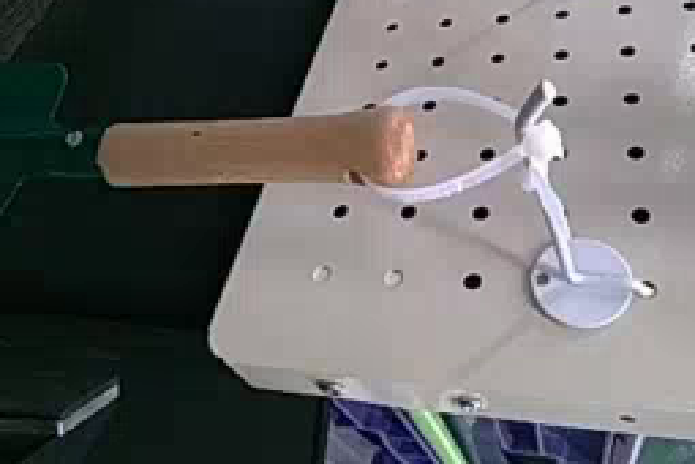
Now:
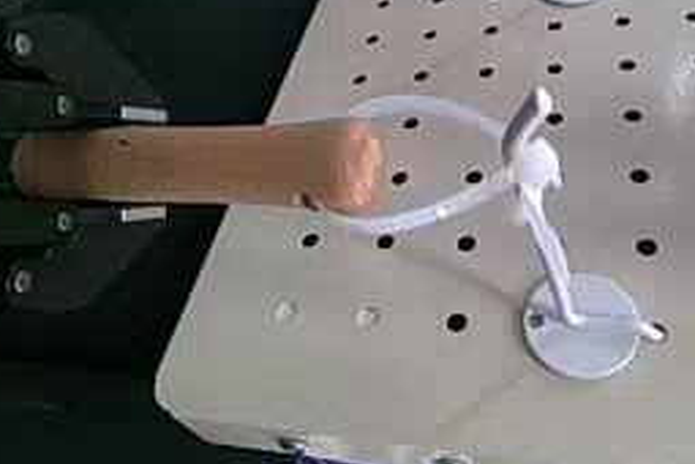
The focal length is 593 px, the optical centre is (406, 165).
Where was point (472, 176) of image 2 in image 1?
[486, 153]
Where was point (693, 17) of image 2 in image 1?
[690, 6]
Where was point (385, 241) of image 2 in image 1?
[408, 212]
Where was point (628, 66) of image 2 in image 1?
[628, 52]
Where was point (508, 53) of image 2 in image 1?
[518, 40]
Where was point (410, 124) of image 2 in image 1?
[428, 106]
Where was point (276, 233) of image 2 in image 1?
[310, 206]
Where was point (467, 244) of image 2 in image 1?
[481, 214]
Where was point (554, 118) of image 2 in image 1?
[560, 100]
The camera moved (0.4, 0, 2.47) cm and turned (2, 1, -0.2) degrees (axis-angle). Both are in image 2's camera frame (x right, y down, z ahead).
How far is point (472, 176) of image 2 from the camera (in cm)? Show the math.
Same point in image 1: (486, 153)
Lens distortion: small
Corrected for the turn = (486, 153) rotated by (-2, -1, 0.2) degrees = (475, 174)
Shift in x = 475 - 472 = 3 px, too small to triangulate
Estimated depth ~ 22.1 cm
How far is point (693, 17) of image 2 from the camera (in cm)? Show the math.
Same point in image 1: (690, 6)
Lens distortion: small
Corrected for the turn = (690, 6) rotated by (-2, -1, 0.2) degrees = (676, 30)
Shift in x = 676 - 693 = -17 px
Pixels from centre = 676 - 406 = 270 px
Depth = (focal length * move right - pixels from centre * move ahead) / shift = (593 * 0.4 - 270 * 2.47) / (-17) = (237.2 - 666.9) / (-17) = -429.7 / (-17) = 25.3 cm
